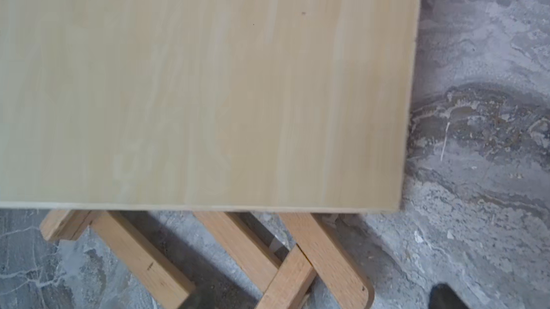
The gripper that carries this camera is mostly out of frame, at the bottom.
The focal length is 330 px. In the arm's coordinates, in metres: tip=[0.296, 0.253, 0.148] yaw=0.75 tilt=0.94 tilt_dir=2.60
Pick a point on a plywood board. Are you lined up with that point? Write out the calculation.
Plywood board: pixel (144, 12)
Where the gripper would land if lowered straight down: (397, 290)
Offset right in the image ~ -0.089 m
Offset up in the image ~ 0.114 m
Image right, in the arm's axes = (cos(yaw), sin(yaw)) = (cos(0.75), sin(0.75)) = (0.732, 0.682)
Image up, in the arm's axes = (-sin(yaw), cos(yaw)) = (-0.682, 0.732)
Move = offset right * image right + offset up * image up = -0.089 * (0.732, 0.682) + 0.114 * (-0.682, 0.732) = (-0.143, 0.023) m
Target = tip + move = (0.296, 0.253) + (-0.143, 0.023) = (0.153, 0.276) m
Distance to move = sqrt((-0.143)**2 + 0.023**2) = 0.145 m
Lined up (within 0.02 m)? 0.145 >= 0.02, so no
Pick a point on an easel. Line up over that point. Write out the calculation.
Easel: pixel (278, 299)
Where the gripper would land if lowered straight down: (397, 290)
Offset right in the image ~ -0.068 m
Offset up in the image ~ -0.005 m
Image right, in the arm's axes = (cos(yaw), sin(yaw)) = (cos(0.75), sin(0.75)) = (0.732, 0.682)
Image up, in the arm's axes = (-sin(yaw), cos(yaw)) = (-0.682, 0.732)
Move = offset right * image right + offset up * image up = -0.068 * (0.732, 0.682) + (-0.005) * (-0.682, 0.732) = (-0.046, -0.050) m
Target = tip + move = (0.296, 0.253) + (-0.046, -0.050) = (0.250, 0.203) m
Distance to move = sqrt((-0.046)**2 + (-0.050)**2) = 0.068 m
Lined up to begin with (within 0.02 m)? 0.068 >= 0.02, so no
